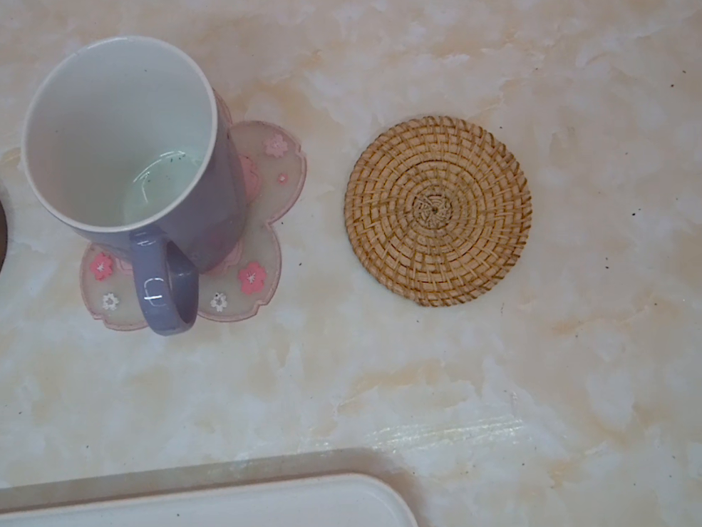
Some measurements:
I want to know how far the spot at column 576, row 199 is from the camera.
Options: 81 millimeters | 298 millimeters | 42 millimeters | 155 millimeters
298 millimeters
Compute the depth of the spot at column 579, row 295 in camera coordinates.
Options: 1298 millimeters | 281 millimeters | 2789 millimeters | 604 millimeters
281 millimeters
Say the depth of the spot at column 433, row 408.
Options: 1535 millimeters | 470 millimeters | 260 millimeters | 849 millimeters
260 millimeters
